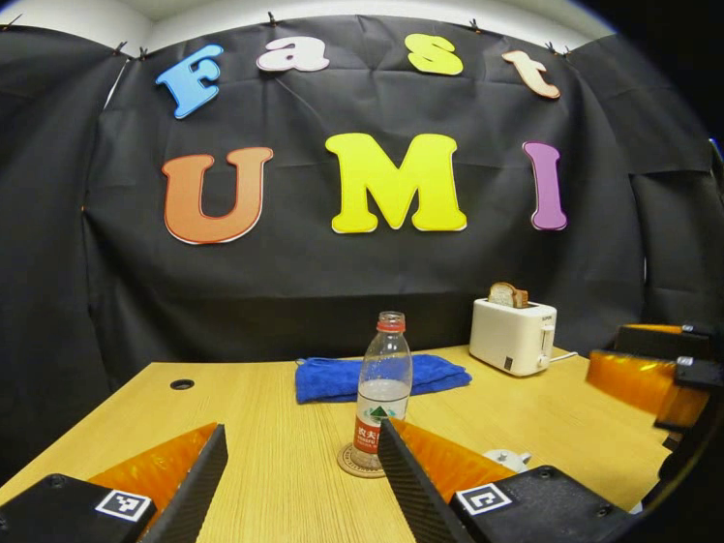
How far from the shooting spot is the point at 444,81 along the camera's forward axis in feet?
2.45

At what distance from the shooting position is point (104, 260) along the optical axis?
0.59 meters

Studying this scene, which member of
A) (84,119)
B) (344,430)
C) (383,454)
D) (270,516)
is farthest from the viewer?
(84,119)

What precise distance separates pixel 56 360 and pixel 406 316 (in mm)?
873

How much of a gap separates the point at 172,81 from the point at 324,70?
45.5 cm

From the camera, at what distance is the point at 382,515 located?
0.22 m

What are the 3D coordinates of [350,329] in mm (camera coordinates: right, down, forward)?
(-24, 152, 704)

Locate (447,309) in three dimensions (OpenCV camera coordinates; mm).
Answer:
(216, 101, 746)

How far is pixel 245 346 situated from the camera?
66.5 centimetres

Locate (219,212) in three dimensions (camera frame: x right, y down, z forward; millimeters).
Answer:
(-323, -163, 650)

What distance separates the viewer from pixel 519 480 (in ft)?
0.23

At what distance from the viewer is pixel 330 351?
2.302 ft

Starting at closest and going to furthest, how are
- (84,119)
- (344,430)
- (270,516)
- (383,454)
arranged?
(383,454) → (270,516) → (344,430) → (84,119)

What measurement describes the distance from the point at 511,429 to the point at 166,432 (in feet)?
1.71

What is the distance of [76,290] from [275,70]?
0.86m

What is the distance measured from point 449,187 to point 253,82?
0.61 meters

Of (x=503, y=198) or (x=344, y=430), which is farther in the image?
(x=503, y=198)

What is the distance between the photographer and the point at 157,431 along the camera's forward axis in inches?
12.77

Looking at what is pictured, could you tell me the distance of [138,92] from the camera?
23.77 inches

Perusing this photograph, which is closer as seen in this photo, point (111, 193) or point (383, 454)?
point (383, 454)

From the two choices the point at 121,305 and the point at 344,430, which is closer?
the point at 344,430

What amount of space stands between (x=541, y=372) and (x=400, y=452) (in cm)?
64.2

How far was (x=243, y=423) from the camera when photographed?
0.39m
